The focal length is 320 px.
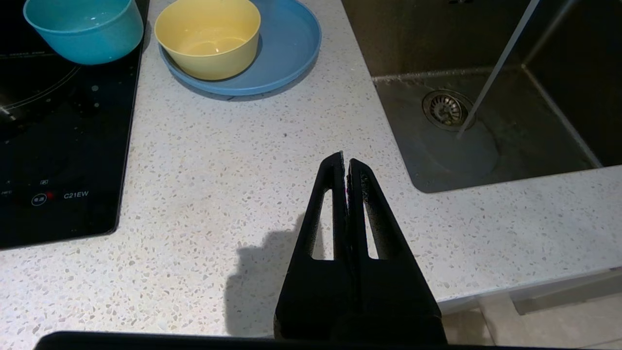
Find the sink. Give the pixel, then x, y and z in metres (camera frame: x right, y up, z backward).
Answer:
(486,155), at (0.330, 0.048, -0.594)

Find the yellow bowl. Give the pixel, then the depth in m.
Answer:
(208,36), 0.395 m

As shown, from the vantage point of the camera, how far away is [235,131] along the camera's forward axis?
337 mm

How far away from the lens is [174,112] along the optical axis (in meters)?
0.347

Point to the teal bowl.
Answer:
(84,26)

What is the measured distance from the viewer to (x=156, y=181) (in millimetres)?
304

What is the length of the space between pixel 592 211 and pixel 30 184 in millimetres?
557

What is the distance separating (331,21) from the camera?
0.439 meters

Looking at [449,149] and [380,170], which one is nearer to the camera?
[380,170]

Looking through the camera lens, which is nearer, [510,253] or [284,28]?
[510,253]

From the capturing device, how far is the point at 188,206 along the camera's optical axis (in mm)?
293

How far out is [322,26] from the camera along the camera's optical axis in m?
0.432

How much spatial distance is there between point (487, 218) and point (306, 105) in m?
0.224

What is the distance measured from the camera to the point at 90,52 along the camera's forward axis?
34.7 centimetres

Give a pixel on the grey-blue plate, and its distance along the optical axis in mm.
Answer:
(292, 43), 402 mm

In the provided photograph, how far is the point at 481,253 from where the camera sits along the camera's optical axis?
0.283m

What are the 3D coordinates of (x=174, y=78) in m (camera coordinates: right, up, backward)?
(-0.166, 0.121, -0.370)

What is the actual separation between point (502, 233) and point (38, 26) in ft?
1.711

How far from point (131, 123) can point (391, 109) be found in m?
0.482

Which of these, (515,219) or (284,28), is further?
(284,28)

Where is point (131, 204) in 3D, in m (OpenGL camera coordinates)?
(-0.171, -0.022, -0.291)
